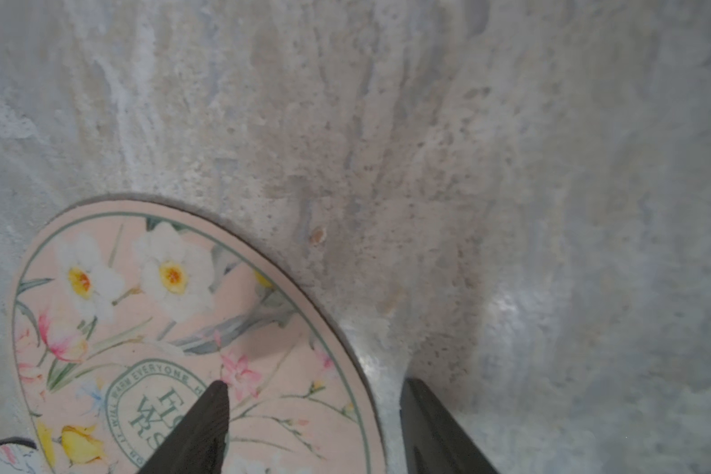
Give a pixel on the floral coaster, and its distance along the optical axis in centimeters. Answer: (157, 332), 12.0cm
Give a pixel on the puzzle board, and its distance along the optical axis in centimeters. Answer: I can't see the puzzle board here.
